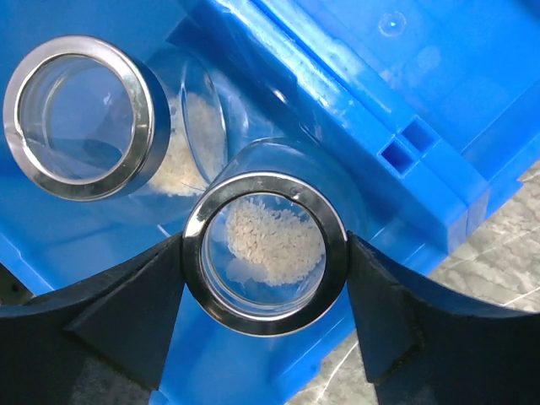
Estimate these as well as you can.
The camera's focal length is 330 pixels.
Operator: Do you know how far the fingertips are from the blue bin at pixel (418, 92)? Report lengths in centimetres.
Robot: 15.5
